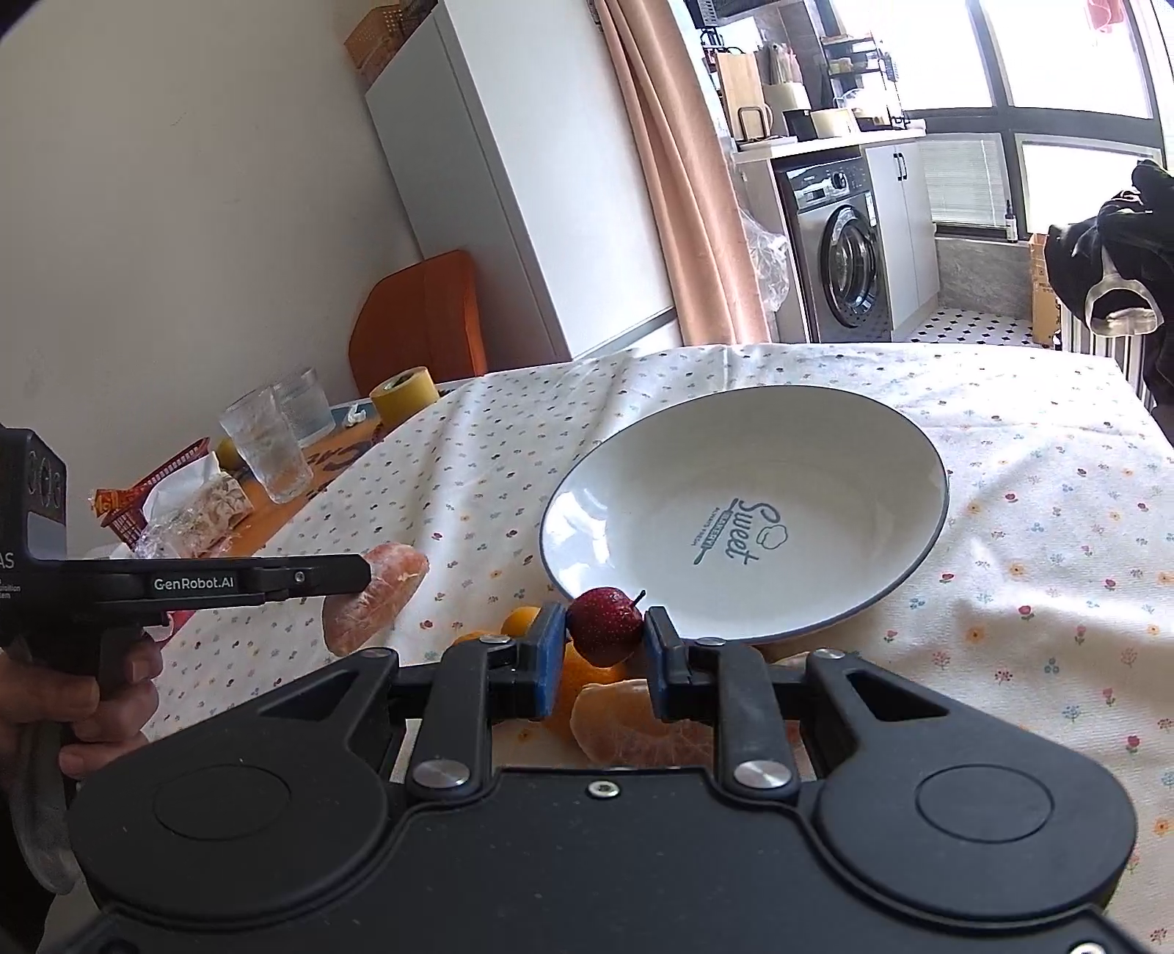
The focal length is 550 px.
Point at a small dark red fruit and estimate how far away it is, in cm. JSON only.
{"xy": [602, 624], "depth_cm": 12.8}
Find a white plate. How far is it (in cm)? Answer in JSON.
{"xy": [843, 439], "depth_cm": 29.0}
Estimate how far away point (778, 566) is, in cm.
25.2
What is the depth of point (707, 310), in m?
1.254
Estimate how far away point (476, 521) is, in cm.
38.4
